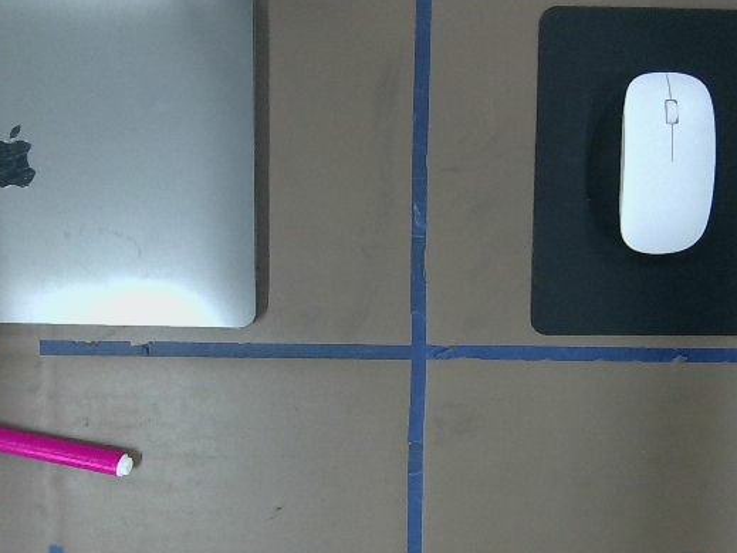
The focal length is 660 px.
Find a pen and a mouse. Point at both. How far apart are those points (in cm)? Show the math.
Pen: at (51, 451), depth ≈ 43.6 cm
Mouse: at (668, 161), depth ≈ 40.2 cm
Offset across the image ≈ 43.5 cm
Depth offset = 43.6 - 40.2 = 3.4 cm
Straight-line distance = √(offset across the image² + depth offset²) = √(43.5² + 3.4²) = 43.6 cm
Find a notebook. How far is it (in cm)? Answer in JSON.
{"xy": [108, 158], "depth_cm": 41.4}
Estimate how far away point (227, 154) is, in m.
0.42
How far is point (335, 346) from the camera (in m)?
0.44
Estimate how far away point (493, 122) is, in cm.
42.4
